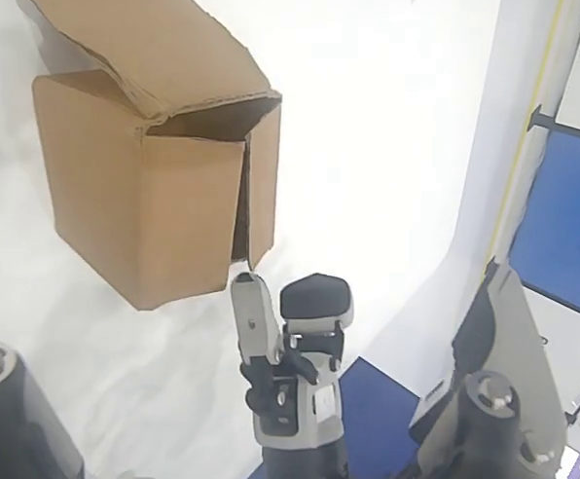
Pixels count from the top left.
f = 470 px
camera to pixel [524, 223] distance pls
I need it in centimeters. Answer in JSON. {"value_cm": 373.8}
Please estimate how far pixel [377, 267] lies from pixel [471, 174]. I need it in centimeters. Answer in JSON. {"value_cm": 253.7}
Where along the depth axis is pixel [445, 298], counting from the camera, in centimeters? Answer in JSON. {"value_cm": 378.1}
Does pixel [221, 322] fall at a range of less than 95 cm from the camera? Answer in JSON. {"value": true}
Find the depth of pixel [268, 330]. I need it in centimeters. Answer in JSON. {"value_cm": 26.9}
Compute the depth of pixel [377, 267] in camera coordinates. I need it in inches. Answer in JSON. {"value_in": 23.6}
